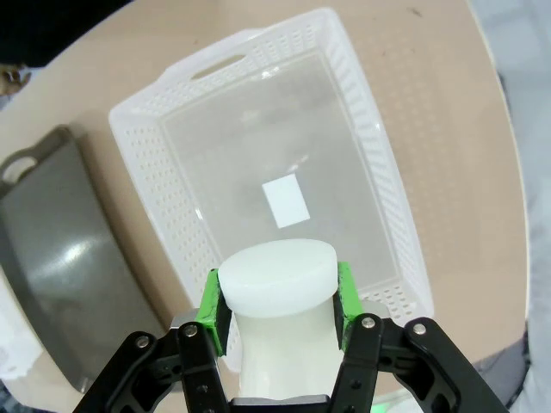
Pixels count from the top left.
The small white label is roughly 36 millimetres across.
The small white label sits 322 millimetres from the camera.
